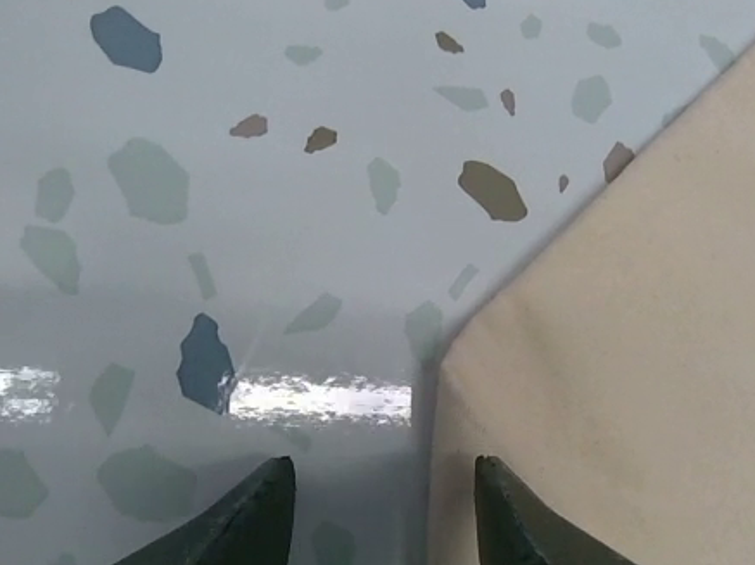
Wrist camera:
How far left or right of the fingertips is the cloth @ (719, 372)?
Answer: 4 inches right
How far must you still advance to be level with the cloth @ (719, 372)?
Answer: 2 inches
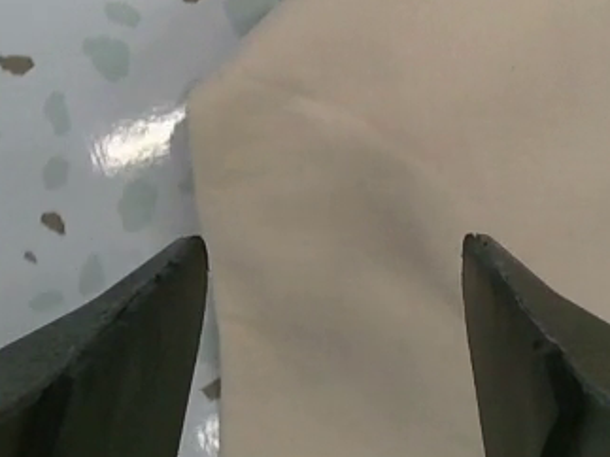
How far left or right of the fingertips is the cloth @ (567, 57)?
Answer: 3 inches right
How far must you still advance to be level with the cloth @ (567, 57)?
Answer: 4 inches
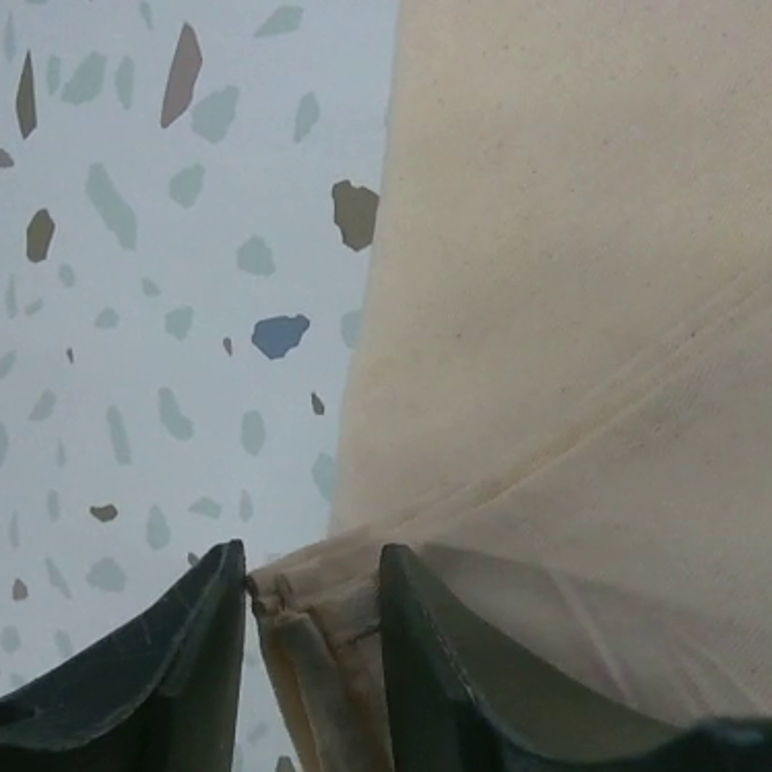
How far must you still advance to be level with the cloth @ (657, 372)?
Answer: 1 inch
